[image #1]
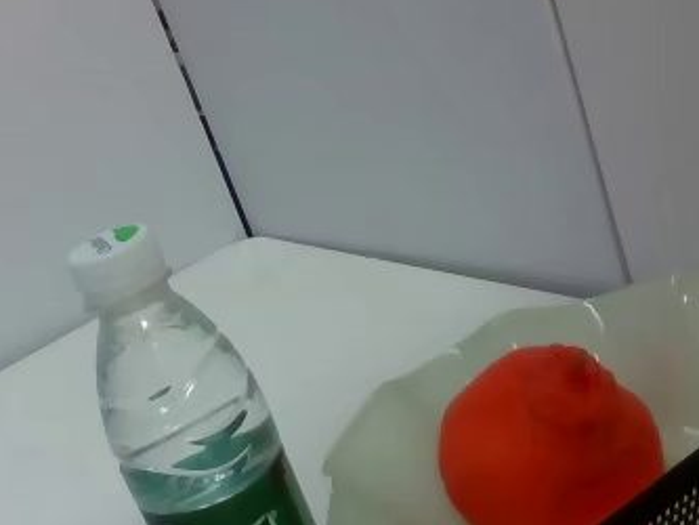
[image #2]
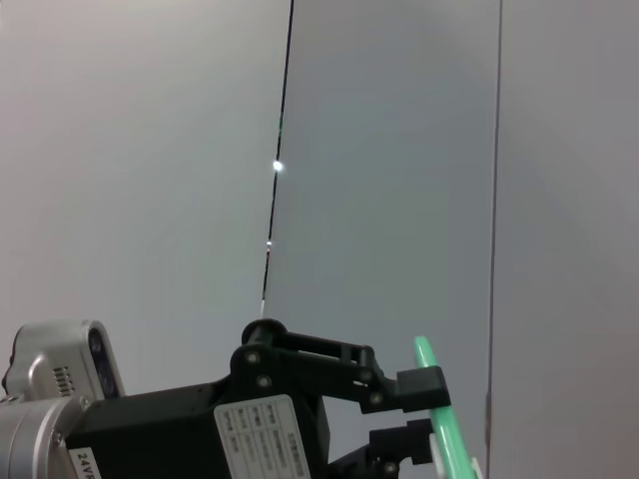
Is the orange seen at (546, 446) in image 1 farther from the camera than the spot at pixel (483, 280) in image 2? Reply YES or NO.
NO.
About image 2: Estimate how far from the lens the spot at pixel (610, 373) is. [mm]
497
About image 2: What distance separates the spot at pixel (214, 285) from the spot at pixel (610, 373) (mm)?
538
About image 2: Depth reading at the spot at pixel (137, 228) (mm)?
802
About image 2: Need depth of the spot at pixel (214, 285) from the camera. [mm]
863
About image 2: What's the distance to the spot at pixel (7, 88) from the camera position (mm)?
725
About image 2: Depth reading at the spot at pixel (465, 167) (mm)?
658
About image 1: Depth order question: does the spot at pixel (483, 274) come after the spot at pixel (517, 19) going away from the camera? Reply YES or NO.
YES.
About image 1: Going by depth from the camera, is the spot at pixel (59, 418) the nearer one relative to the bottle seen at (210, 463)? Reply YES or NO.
NO.
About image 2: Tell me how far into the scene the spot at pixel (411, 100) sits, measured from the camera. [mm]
742
